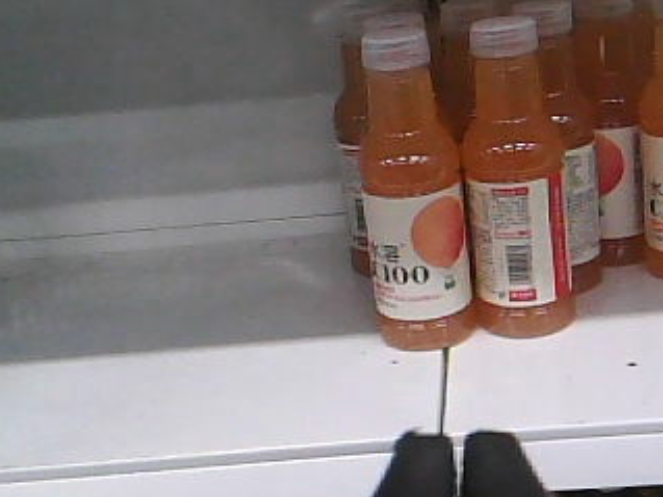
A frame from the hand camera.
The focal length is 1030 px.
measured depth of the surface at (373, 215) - 63 cm.
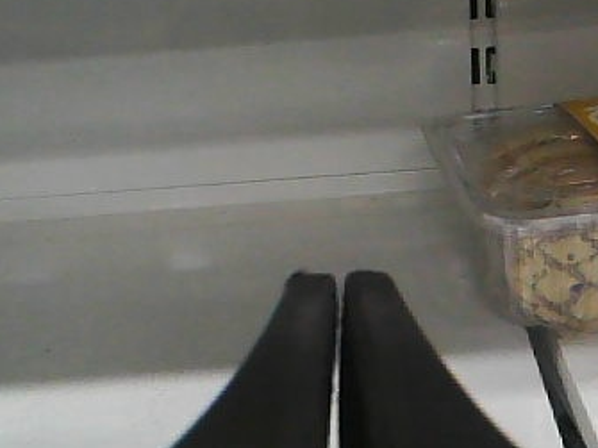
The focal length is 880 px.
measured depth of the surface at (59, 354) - 53 cm.
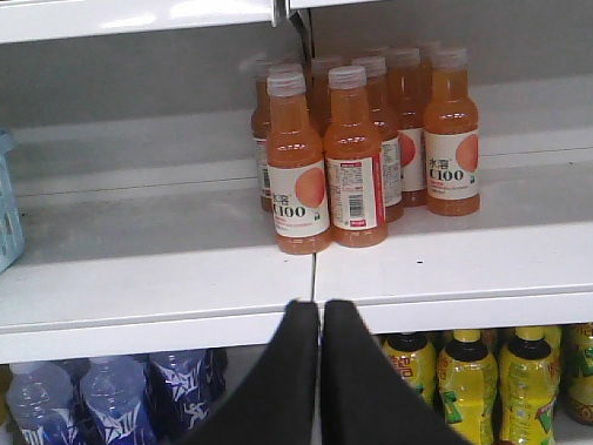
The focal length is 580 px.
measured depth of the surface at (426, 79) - 68 cm.
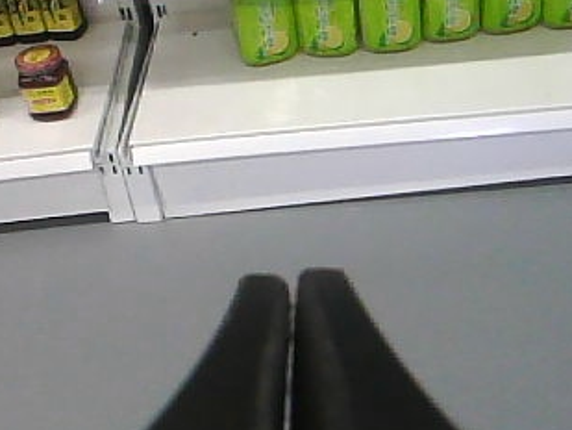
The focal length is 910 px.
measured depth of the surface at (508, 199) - 143 cm.
